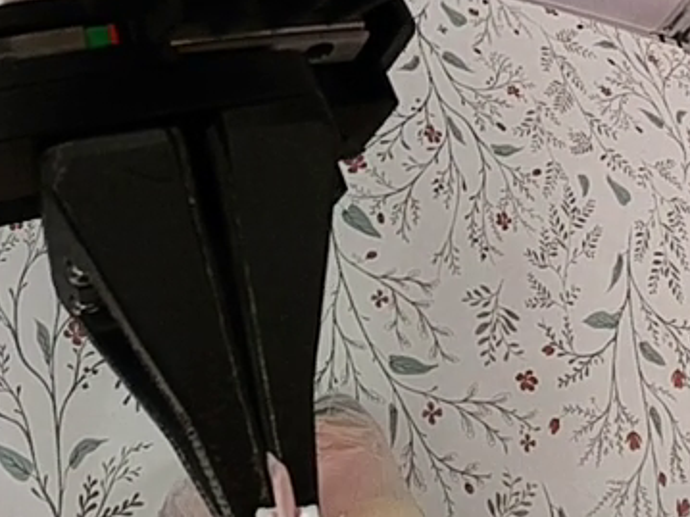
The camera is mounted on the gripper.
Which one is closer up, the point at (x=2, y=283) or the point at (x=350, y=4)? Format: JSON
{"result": "point at (x=350, y=4)"}
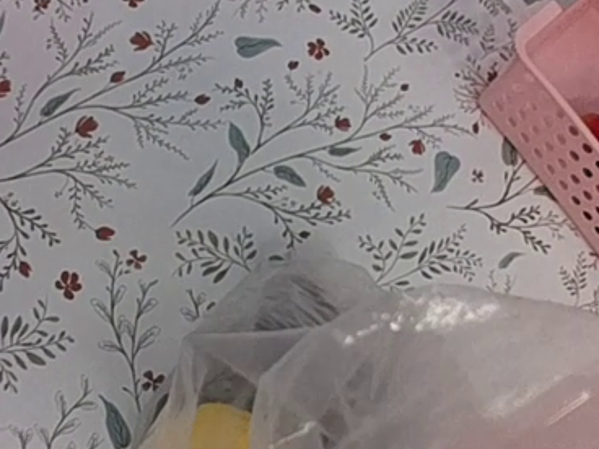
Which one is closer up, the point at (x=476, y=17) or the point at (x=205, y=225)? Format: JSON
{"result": "point at (x=205, y=225)"}
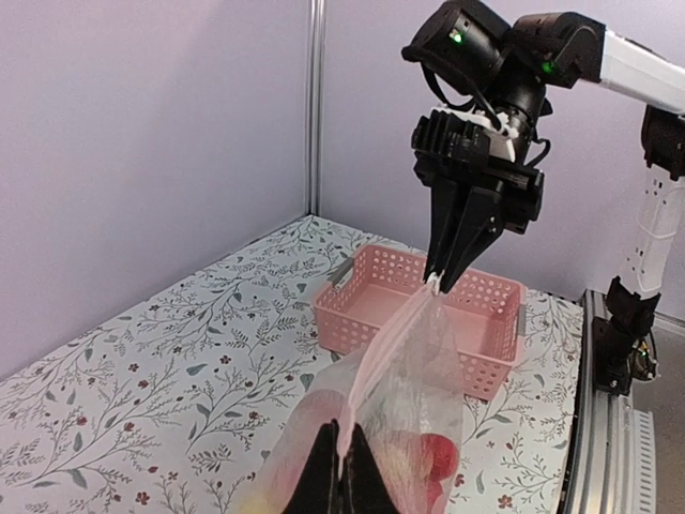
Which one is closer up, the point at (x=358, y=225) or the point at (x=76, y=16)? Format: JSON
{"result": "point at (x=76, y=16)"}
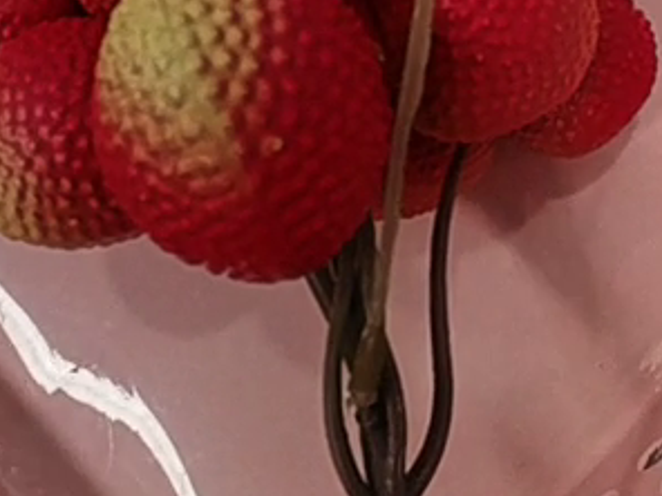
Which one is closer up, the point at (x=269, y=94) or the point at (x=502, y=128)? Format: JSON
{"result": "point at (x=269, y=94)"}
